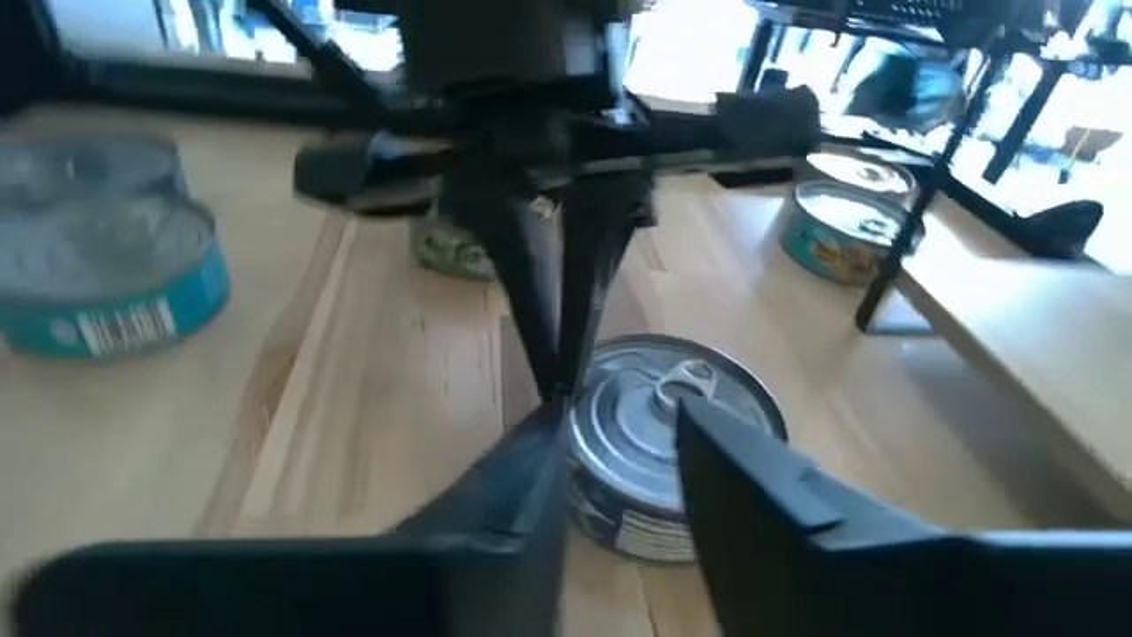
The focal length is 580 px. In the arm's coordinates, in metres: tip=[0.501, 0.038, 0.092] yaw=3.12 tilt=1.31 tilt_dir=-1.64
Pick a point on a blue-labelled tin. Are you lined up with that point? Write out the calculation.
Blue-labelled tin: pixel (115, 285)
Going straight down, the gripper lands: below the picture
Error right in the picture ≈ -0.181 m
Error up in the picture ≈ 0.109 m
Picture right, in the arm's axes = (cos(yaw), sin(yaw)) = (cos(3.12), sin(3.12)) = (-1.000, 0.022)
Picture up, in the arm's axes = (-sin(yaw), cos(yaw)) = (-0.022, -1.000)
Move = error right × picture right + error up × picture up = -0.181 × (-1.000, 0.022) + 0.109 × (-0.022, -1.000) = (0.179, -0.113) m
Target = tip + move = (0.501, 0.038) + (0.179, -0.113) = (0.680, -0.075) m
Distance to move = √(0.179² + (-0.113)²) = 0.212 m
Lined up (within 0.02 m)? 0.212 ≥ 0.02, so no
